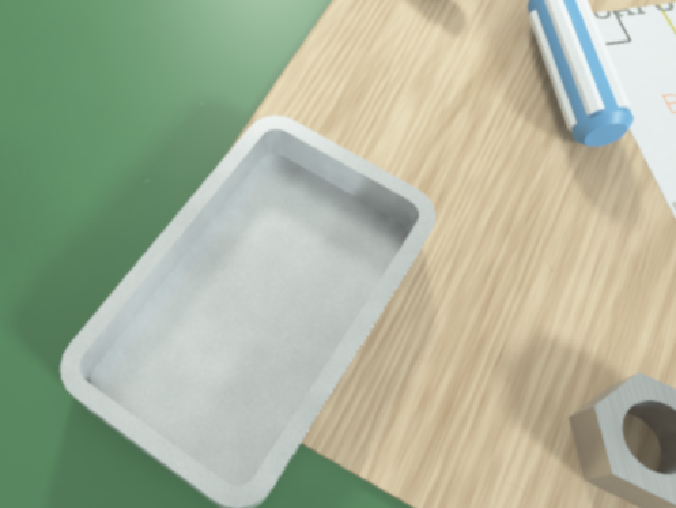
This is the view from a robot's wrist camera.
What distance is the nut seen at 673,436 from the camera at?

0.208 metres

What's the z-distance of the point at 372,44 from the camera?

0.270 metres

what is distance of the point at 169,229 to the camera

0.203 metres

Which sits further from the lens, the point at 555,463 or the screwdriver seen at 574,51?

the screwdriver seen at 574,51

How far is the point at 388,214 from where the picture was taken?

0.233 metres

For this image, determine the depth of the tray seen at 249,309.

0.212 metres

